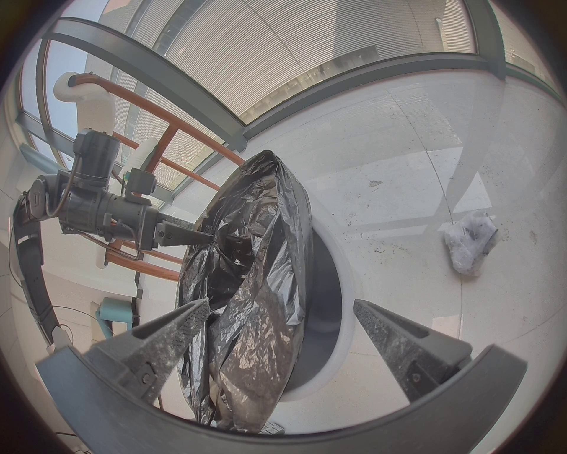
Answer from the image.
depth at pixel <292, 93> (mm) ... 624
camera depth of pixel <161, 233> (mm) ... 151
Euclidean distance pixel <161, 233> to pixel <315, 190> (mm) ... 400
pixel <191, 233> camera distance (mm) ... 173
pixel <300, 168> z distance from camera (mm) ... 516
